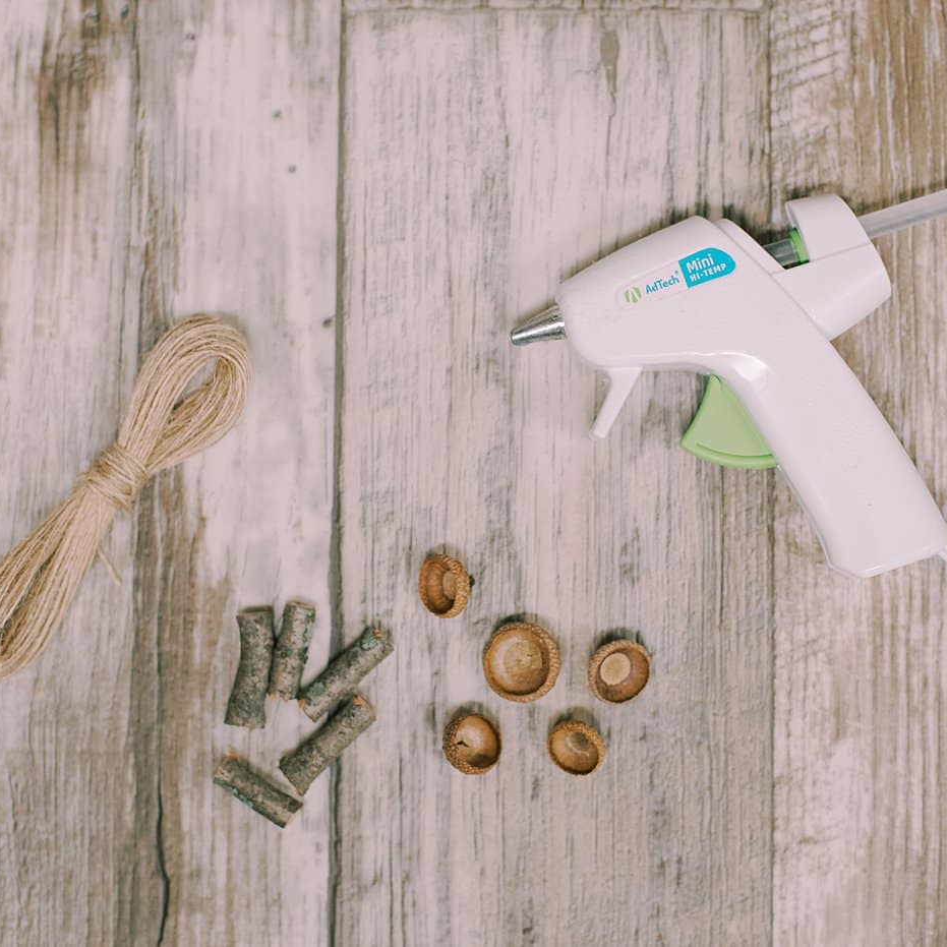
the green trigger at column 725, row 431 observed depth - 0.371 meters.
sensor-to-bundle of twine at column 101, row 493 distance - 0.361 meters.
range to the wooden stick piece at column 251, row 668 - 0.378 meters.
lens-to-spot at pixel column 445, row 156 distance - 0.389 meters.
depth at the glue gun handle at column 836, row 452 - 0.357 meters.
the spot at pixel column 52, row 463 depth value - 0.387 meters.
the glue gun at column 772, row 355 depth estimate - 0.354 meters.
